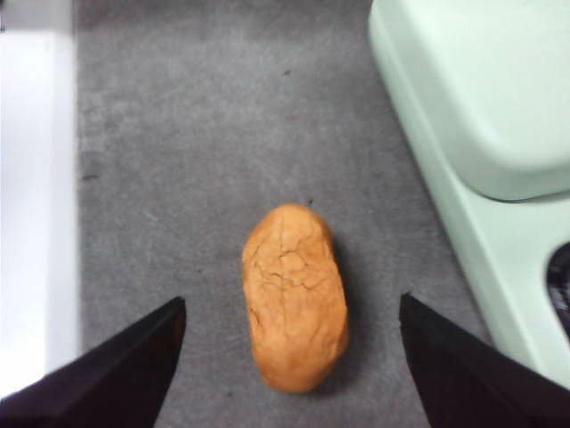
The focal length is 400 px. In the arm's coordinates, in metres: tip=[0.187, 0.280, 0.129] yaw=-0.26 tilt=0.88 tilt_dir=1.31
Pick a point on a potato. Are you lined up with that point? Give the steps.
Potato: at (294, 292)
Where the gripper would land if it went straight down: (292, 349)
Gap right in the picture ≈ 0.000 m
Gap up in the picture ≈ 0.026 m
Picture right, in the arm's axes = (cos(yaw), sin(yaw)) = (cos(-0.26), sin(-0.26)) = (0.966, -0.257)
Picture up, in the arm's axes = (-sin(yaw), cos(yaw)) = (0.257, 0.966)
Move = gap right · picture right + gap up · picture up = 0.000 · (0.966, -0.257) + 0.026 · (0.257, 0.966) = (0.007, 0.025) m
New position = tip + move = (0.187, 0.280) + (0.007, 0.025) = (0.194, 0.305) m
Length of the move = √(0.007² + 0.025²) = 0.026 m
Lined up (within 0.02 m)? 0.026 ≥ 0.02, so no
